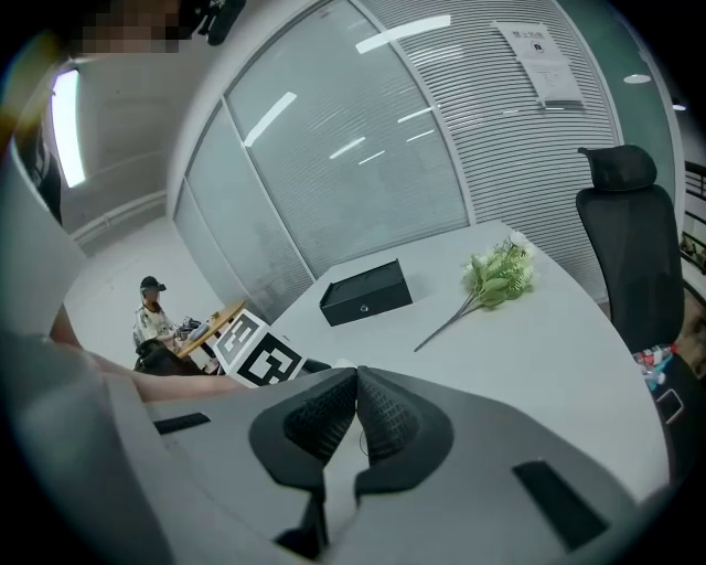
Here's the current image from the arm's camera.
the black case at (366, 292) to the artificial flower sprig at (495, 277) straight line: 0.292 meters
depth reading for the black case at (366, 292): 0.427 meters
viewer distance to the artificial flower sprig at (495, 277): 0.268 meters
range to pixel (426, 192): 0.742 meters
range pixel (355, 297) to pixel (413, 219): 0.636 meters
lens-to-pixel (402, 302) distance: 0.421 meters
